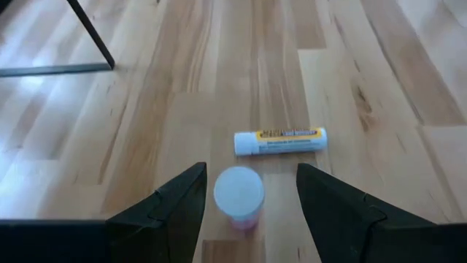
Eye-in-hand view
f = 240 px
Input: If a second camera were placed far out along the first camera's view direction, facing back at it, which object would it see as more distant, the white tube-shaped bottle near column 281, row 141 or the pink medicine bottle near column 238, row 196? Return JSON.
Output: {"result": "the pink medicine bottle"}
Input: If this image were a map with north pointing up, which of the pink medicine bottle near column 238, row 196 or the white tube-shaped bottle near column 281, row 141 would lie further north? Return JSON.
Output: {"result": "the white tube-shaped bottle"}
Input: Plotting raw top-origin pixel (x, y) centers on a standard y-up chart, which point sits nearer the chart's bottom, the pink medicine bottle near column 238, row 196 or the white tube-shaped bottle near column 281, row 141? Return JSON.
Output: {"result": "the white tube-shaped bottle"}
